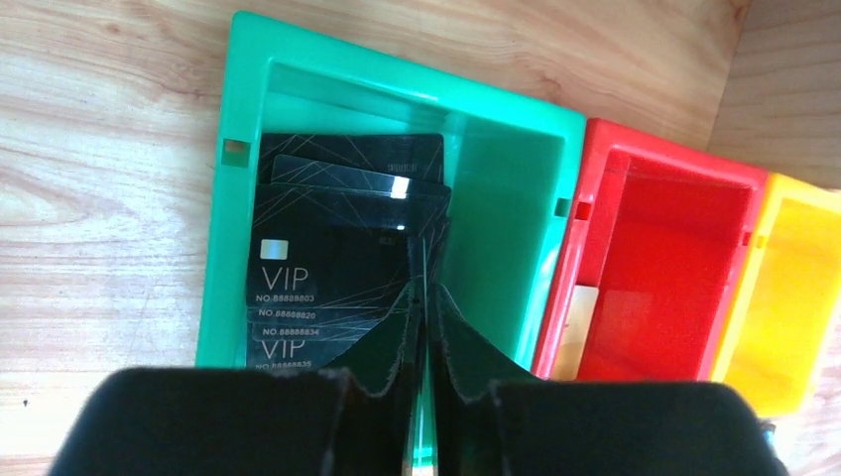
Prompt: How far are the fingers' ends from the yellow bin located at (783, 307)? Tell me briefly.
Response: roughly 11.2 in

